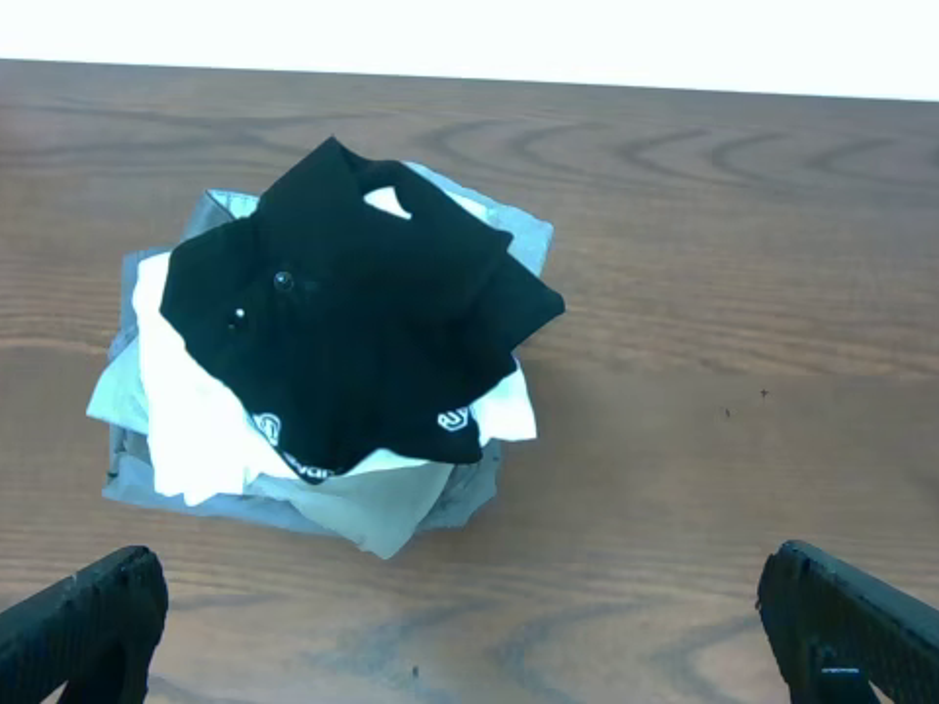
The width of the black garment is 19.2 centimeters.
